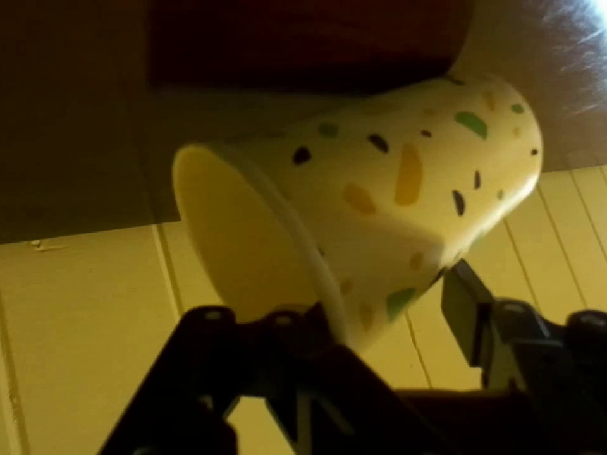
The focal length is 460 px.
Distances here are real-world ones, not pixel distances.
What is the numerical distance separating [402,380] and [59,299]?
23.4 centimetres

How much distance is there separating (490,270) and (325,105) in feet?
1.007

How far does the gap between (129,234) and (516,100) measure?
20.2 cm

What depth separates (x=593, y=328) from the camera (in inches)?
4.29

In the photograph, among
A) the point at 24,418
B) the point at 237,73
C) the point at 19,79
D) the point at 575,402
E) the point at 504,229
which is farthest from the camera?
the point at 504,229

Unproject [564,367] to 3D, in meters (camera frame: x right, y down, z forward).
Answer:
(0.051, 0.027, 0.088)

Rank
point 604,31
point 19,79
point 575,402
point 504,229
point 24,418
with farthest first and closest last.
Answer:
point 504,229, point 24,418, point 604,31, point 19,79, point 575,402

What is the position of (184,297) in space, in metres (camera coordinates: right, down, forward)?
(-0.068, 0.040, 0.269)

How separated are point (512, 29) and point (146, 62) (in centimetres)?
12.0

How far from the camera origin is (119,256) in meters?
0.254

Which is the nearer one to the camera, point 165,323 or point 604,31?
point 604,31

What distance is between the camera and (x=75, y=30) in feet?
0.329

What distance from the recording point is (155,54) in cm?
11.6

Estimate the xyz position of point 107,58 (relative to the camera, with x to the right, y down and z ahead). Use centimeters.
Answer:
(-4.6, -4.0, 11.3)

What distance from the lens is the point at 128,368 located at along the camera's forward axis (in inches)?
9.72

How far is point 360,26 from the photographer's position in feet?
0.423

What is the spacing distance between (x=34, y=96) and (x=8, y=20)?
0.096ft

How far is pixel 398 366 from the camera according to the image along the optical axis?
0.342 m

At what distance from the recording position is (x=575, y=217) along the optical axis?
20.15 inches

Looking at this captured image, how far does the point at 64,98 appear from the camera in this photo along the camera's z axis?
0.123m

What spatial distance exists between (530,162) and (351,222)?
9.1 centimetres

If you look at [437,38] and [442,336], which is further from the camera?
[442,336]

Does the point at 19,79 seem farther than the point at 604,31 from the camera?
No
